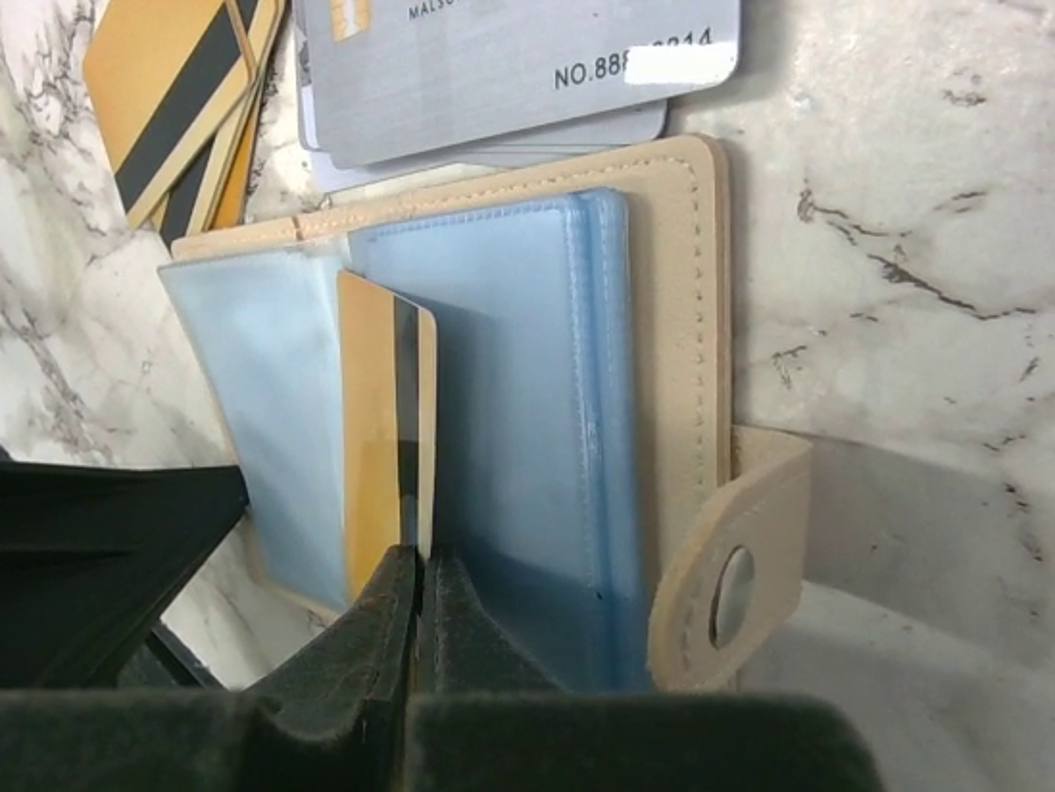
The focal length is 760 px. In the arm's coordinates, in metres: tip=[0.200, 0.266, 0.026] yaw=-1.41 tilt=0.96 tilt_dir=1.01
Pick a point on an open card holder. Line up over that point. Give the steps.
Open card holder: at (688, 327)
Spot straight below the gripper: (479, 545)
Error right in the picture ~ 0.046 m
Error up in the picture ~ 0.048 m
Picture right, in the arm's axes = (cos(yaw), sin(yaw)) = (cos(-1.41), sin(-1.41)) = (0.160, -0.987)
Picture up, in the arm's axes = (-sin(yaw), cos(yaw)) = (0.987, 0.160)
Move = error right * picture right + error up * picture up = 0.046 * (0.160, -0.987) + 0.048 * (0.987, 0.160) = (0.055, -0.038) m
Target = tip + move = (0.200, 0.266) + (0.055, -0.038) = (0.255, 0.228) m
Length of the move = sqrt(0.055**2 + (-0.038)**2) = 0.067 m
Lined up to begin with (within 0.02 m)? 0.067 >= 0.02, so no
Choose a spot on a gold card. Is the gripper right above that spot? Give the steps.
Gold card: at (371, 412)
Spot straight below the gripper: (479, 545)
Error right in the picture ~ -0.019 m
Error up in the picture ~ 0.027 m
Picture right, in the arm's axes = (cos(yaw), sin(yaw)) = (cos(-1.41), sin(-1.41)) = (0.160, -0.987)
Picture up, in the arm's axes = (-sin(yaw), cos(yaw)) = (0.987, 0.160)
Move = error right * picture right + error up * picture up = -0.019 * (0.160, -0.987) + 0.027 * (0.987, 0.160) = (0.024, 0.023) m
Target = tip + move = (0.200, 0.266) + (0.024, 0.023) = (0.224, 0.289) m
Length of the move = sqrt(0.024**2 + 0.023**2) = 0.033 m
Lined up (within 0.02 m)? 0.033 >= 0.02, so no
